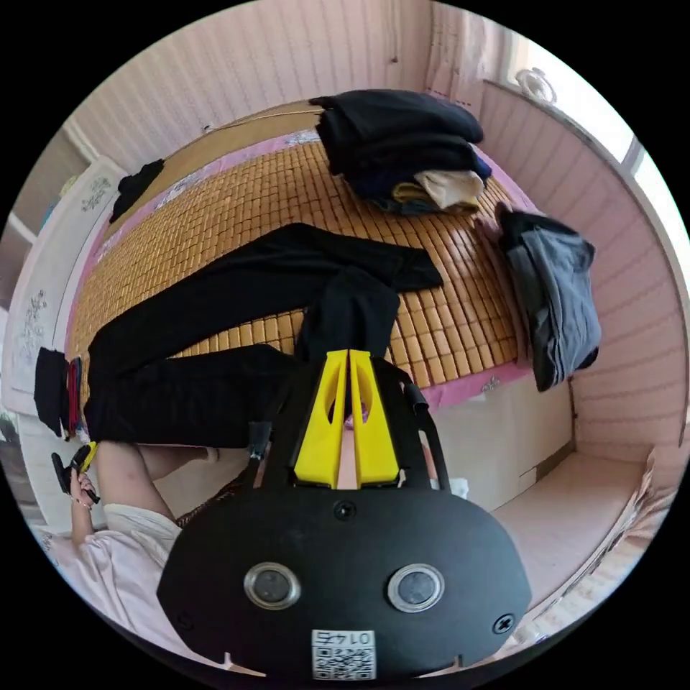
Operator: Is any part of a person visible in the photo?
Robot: Yes, part of a person is visible at the lower left.
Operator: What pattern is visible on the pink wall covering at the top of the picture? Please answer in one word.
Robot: Stripes
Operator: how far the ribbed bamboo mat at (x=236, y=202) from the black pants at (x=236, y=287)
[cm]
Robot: Around 32.6 cm.
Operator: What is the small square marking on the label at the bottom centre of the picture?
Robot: It is a QR code.
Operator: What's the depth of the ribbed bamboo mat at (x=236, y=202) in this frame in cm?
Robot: Somewhere near 43.9 cm.
